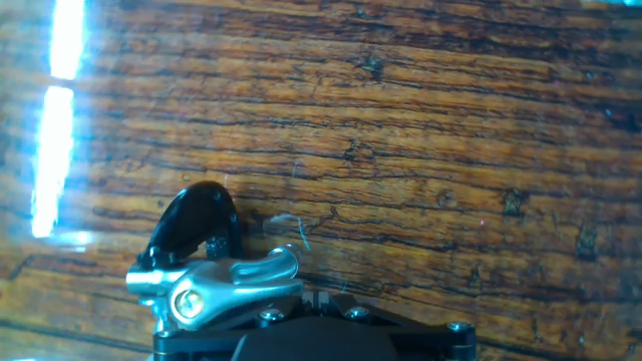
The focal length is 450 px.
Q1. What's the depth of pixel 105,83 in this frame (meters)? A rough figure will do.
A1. about 0.40 meters

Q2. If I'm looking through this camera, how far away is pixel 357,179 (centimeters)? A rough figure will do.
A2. about 41 centimeters

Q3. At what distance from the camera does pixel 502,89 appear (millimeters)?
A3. about 406 millimeters

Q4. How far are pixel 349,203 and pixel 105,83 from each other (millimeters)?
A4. about 241 millimeters

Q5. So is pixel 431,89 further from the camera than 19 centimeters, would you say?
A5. yes

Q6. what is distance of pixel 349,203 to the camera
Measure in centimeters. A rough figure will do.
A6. about 41 centimeters

